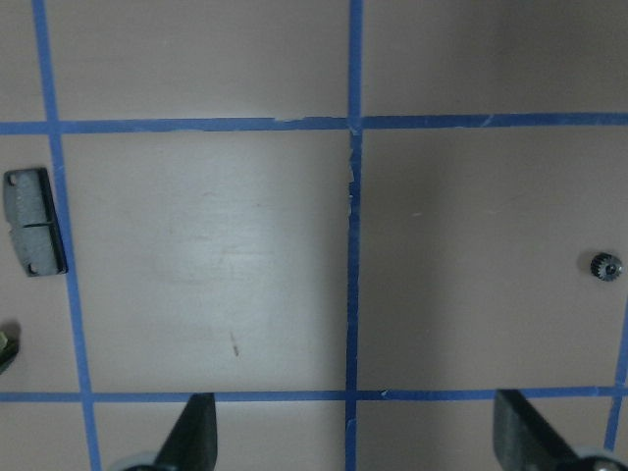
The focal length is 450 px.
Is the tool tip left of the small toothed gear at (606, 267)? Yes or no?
yes

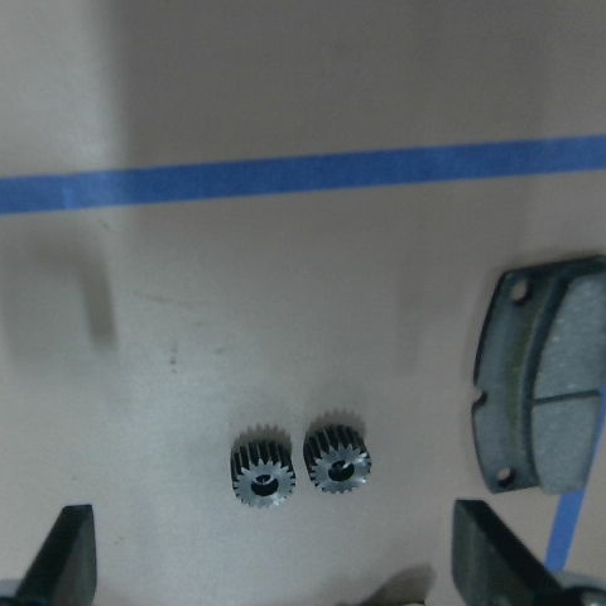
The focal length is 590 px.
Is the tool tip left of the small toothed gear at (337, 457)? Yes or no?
yes

